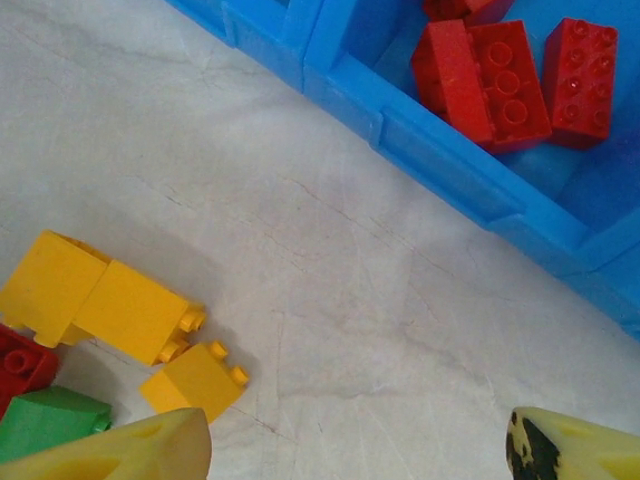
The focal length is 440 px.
The lateral and vertical move bringing the gripper in line with the blue tray @ [446, 164] is 3.9 cm right and 2.8 cm up.
The distance between the camera and the blue tray @ [446, 164] comes out to 18.9 cm.
